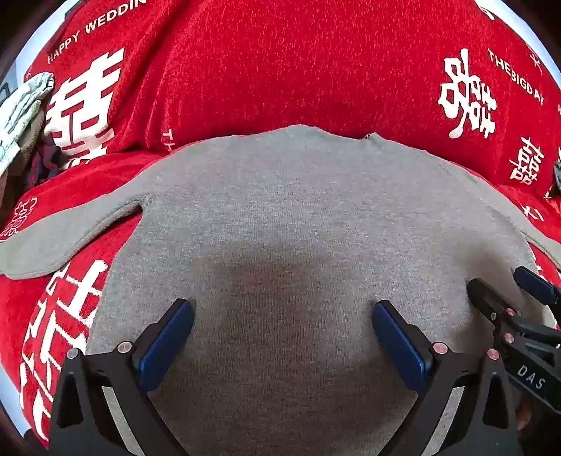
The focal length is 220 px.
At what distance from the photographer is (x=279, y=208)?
0.546 feet

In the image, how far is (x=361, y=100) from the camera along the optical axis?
0.273 metres

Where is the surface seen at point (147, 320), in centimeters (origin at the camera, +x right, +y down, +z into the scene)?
(-7.6, 4.6, 9.9)

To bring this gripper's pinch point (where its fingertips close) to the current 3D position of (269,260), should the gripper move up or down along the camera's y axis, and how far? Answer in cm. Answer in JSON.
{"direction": "up", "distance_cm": 2.2}

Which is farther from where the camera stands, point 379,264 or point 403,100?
point 403,100

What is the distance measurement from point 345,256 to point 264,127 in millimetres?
291

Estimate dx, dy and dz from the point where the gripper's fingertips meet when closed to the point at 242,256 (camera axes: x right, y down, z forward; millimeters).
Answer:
(-24, -24, 1)

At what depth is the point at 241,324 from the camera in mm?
103

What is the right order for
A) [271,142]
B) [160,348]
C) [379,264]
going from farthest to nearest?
[271,142] → [379,264] → [160,348]

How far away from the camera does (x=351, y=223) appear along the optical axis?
155 millimetres

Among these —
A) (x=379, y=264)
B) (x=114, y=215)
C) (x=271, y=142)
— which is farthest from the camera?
(x=271, y=142)

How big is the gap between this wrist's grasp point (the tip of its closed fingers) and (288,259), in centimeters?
2.3

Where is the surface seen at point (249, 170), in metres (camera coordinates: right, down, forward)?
(-0.033, -0.071, 0.214)

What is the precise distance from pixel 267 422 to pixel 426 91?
445mm

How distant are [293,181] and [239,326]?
0.140 metres

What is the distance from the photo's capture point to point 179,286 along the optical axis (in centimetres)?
11.5

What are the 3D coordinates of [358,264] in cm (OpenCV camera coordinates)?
(4.7, 1.6, 12.8)

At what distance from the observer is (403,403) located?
0.231 ft

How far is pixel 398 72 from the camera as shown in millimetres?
229

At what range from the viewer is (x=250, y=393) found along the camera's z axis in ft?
0.260

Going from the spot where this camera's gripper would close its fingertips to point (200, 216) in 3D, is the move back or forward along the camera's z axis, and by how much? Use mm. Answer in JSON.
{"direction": "forward", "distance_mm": 27}

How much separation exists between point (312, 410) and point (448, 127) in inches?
17.80

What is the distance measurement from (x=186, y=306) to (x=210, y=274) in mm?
28

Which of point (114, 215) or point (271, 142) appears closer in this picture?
point (114, 215)

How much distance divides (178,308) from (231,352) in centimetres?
3.3

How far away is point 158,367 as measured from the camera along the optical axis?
6.5 cm

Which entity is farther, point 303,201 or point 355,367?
point 303,201
